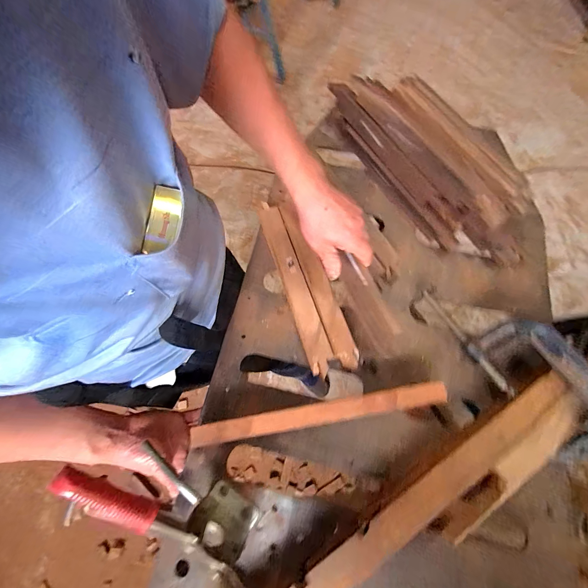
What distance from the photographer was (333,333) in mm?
411

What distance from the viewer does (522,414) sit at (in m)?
0.376

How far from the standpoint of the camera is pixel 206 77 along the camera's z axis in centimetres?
32.2

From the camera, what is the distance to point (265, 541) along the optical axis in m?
0.365

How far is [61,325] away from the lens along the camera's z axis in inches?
7.77

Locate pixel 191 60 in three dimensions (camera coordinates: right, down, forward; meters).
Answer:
(-0.116, -0.264, 0.314)

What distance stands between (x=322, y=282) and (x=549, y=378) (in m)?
0.338

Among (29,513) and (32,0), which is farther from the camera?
(29,513)

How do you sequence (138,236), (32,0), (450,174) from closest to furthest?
(32,0), (138,236), (450,174)

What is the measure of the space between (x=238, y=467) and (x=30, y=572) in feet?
4.335

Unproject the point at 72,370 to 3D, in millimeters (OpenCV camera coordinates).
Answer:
(-198, 68, 250)

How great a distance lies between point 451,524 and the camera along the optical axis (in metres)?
0.347

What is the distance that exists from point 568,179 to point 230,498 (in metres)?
2.163

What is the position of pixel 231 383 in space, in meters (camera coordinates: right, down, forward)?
(-0.097, 0.137, 0.428)

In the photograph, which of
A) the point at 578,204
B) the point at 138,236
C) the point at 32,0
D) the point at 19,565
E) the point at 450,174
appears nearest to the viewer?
the point at 32,0

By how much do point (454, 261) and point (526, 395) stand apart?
22.4 centimetres

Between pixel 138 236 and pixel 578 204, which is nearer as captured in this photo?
pixel 138 236

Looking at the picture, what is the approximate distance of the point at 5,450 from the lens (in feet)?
1.066

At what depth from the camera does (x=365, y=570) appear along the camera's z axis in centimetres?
31.5

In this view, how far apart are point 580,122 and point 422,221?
2030mm

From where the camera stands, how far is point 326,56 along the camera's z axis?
6.243ft

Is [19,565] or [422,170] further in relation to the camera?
[19,565]

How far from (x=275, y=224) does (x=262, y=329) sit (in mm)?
184
